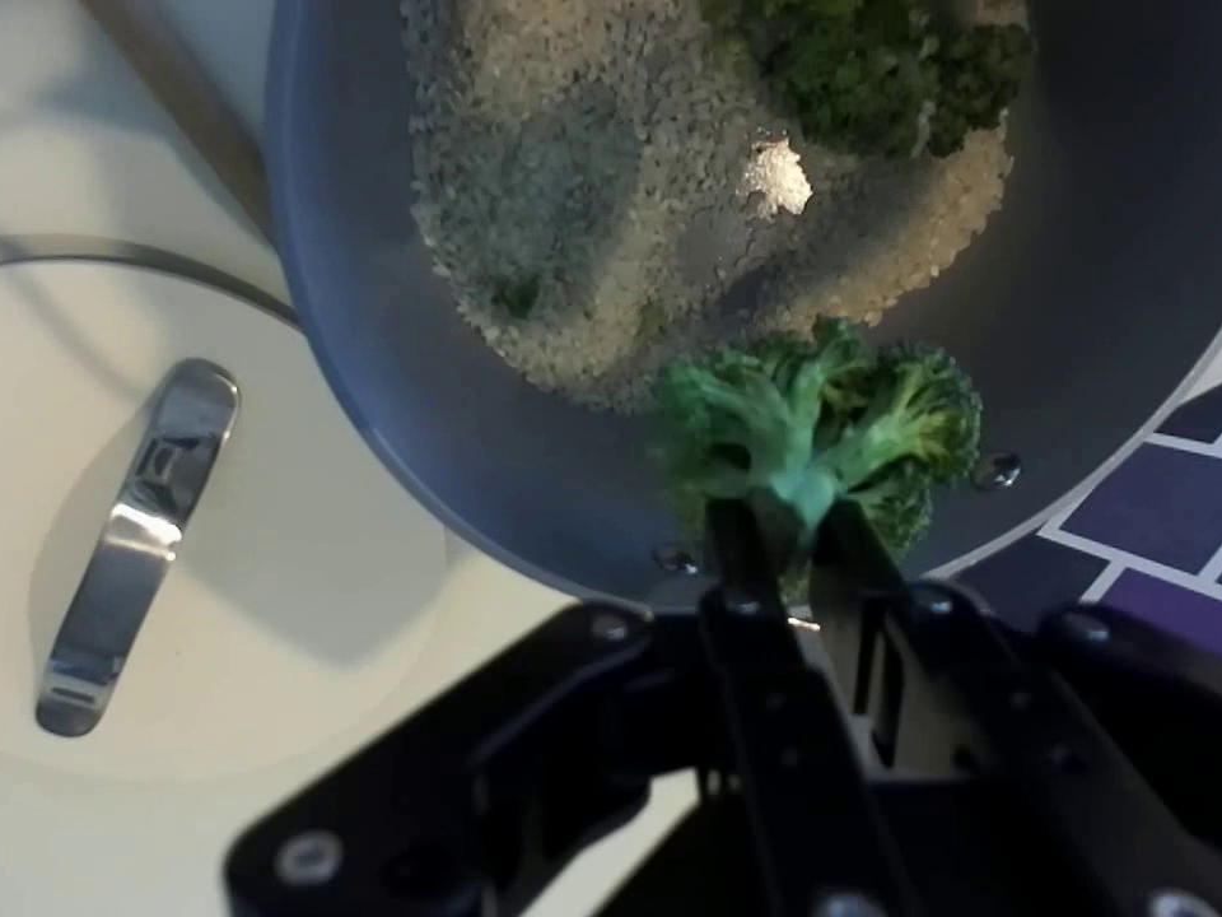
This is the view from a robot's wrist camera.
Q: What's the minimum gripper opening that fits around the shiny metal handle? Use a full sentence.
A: Edge to edge, the shiny metal handle spans 2.3 cm.
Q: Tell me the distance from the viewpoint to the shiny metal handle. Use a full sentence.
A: From where the picture was taken, the shiny metal handle is about 29.5 cm away.
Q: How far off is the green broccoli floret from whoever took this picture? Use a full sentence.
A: The camera depth at the green broccoli floret is 17.1 cm.
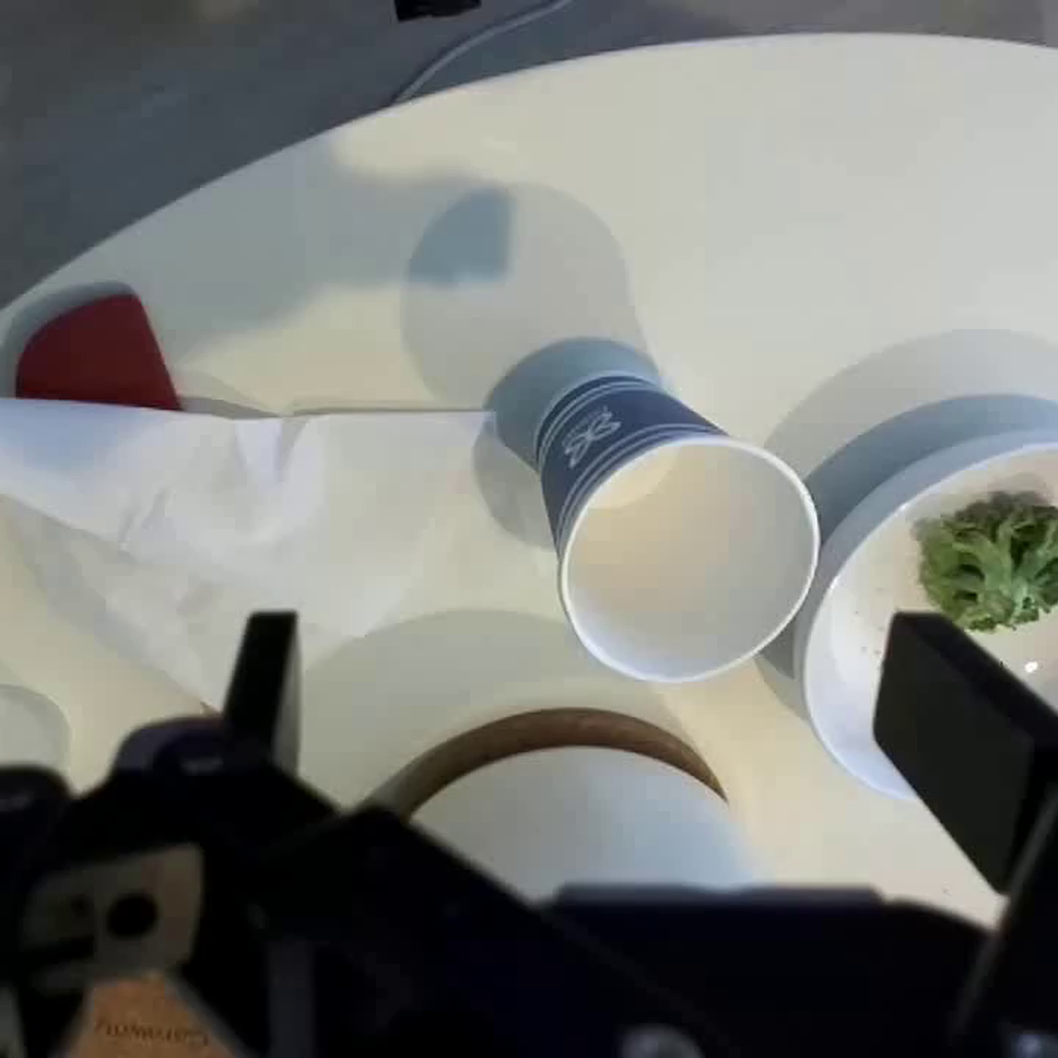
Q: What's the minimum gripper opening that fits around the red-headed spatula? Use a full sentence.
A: Edge to edge, the red-headed spatula spans 5.0 cm.
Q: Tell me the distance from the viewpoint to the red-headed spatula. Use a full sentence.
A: From where the picture was taken, the red-headed spatula is about 40.8 cm away.
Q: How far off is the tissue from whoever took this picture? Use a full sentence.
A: The camera depth at the tissue is 45.5 cm.
